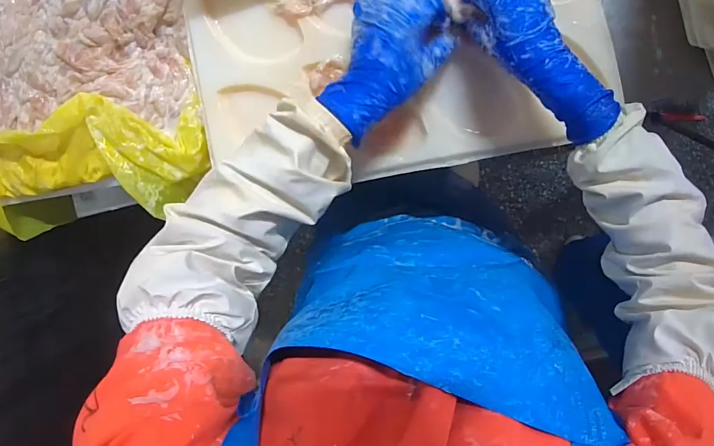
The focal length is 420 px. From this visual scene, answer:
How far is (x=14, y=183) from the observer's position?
1.908 ft

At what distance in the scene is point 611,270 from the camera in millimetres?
349

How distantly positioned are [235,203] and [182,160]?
0.189 metres

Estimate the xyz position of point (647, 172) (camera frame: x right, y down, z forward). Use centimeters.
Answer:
(23.6, -3.5, 28.0)

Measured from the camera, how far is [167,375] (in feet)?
0.762

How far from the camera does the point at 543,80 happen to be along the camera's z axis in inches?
12.53

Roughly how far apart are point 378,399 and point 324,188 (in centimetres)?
20.0

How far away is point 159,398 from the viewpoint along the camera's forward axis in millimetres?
217

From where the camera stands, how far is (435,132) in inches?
17.44

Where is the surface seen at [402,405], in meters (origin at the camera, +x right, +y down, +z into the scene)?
(0.027, 0.102, 0.220)

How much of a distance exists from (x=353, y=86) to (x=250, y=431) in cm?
28.8

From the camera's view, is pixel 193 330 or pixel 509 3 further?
pixel 509 3

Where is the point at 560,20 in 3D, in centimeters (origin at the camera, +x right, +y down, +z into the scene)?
(22.7, -21.1, 38.0)

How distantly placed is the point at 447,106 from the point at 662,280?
28.2cm

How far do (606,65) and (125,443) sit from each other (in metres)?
0.532

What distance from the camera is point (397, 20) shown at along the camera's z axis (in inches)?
13.74

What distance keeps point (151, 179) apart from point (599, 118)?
526 millimetres

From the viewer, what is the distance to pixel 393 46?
1.148 feet

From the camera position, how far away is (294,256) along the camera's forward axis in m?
0.717
